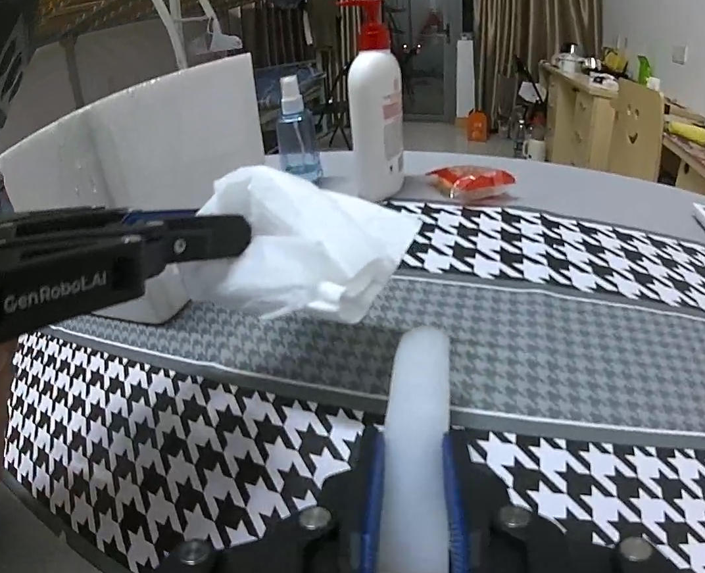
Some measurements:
Next: point column 632, row 173 or point column 431, row 40, which is closer to the camera?
=> point column 632, row 173
What distance separates point column 101, row 159 from the camera (cm)? Just the number.
=> 19.5
Camera-to-point column 223, row 207 range (cm)? Just the number.
=> 17.0
How far back from the lens is point column 669, row 435 (cm)? Just the number.
=> 14.5
depth from camera for point column 684, row 382
Answer in cm. Just the number.
=> 16.8
From this vantage point, how far off is point column 369, row 531 (cm)? Just the number.
=> 6.8
How long would a straight line from point column 669, row 435 to point column 632, row 173 be (cm)? Just the number.
=> 105.7
